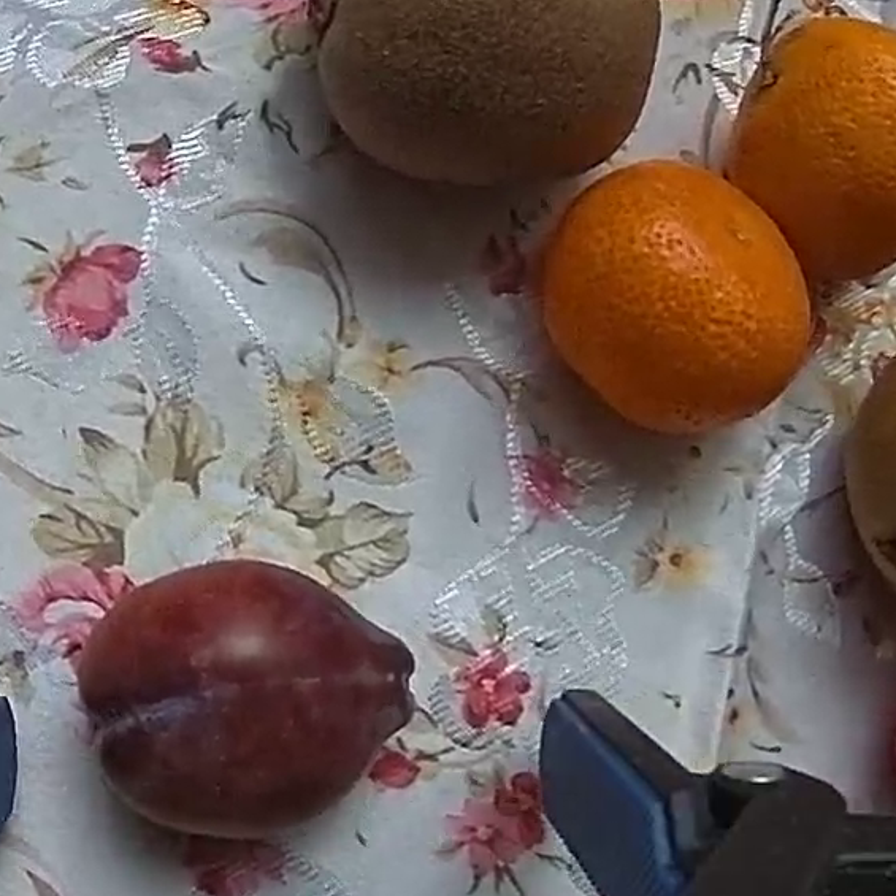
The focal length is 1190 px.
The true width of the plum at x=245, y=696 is 1.5 in.
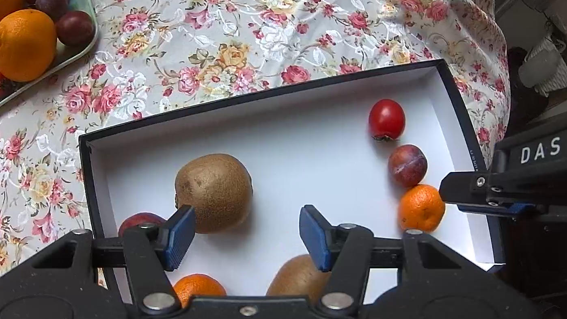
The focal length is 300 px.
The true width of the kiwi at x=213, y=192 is 2.0 in.
